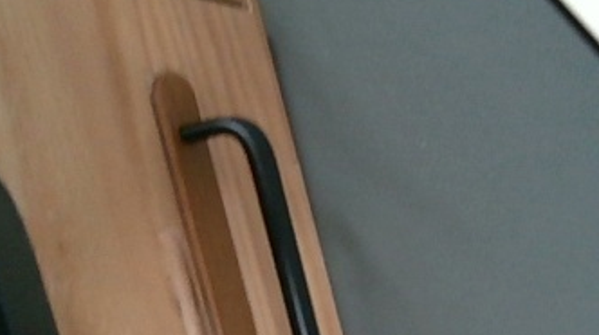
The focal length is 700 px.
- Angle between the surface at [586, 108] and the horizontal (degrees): 0
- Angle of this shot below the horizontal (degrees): 70
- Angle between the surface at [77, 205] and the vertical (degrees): 3
